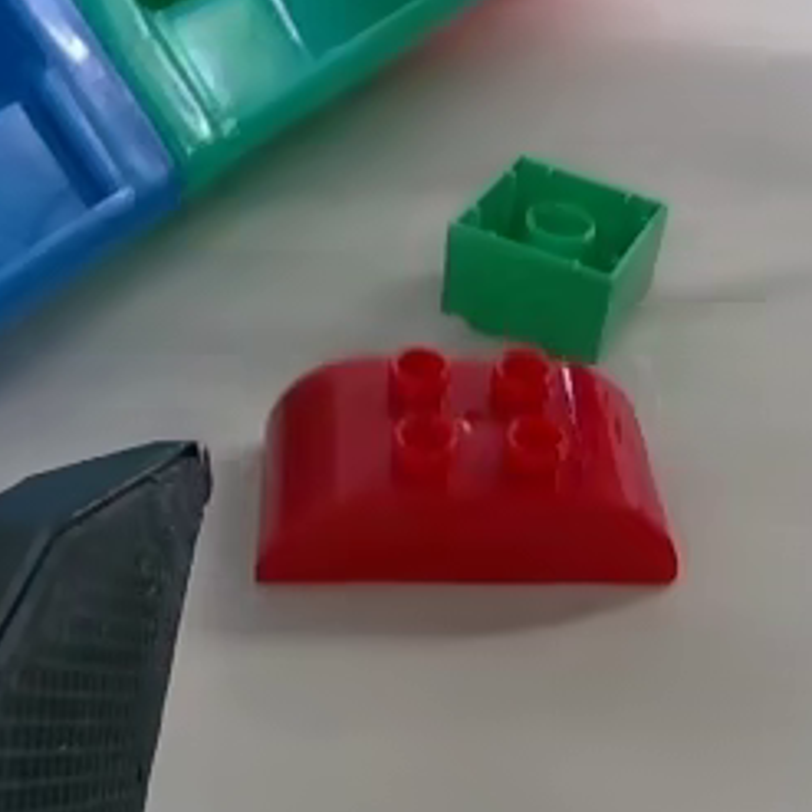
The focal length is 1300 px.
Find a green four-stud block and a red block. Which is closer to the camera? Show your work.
Green four-stud block: pixel (550, 258), depth ≈ 23.1 cm
Red block: pixel (419, 465), depth ≈ 18.1 cm
Depths: 18.1 < 23.1
Closer: red block
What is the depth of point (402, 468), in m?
0.181
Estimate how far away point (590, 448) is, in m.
0.193
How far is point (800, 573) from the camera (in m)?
0.201
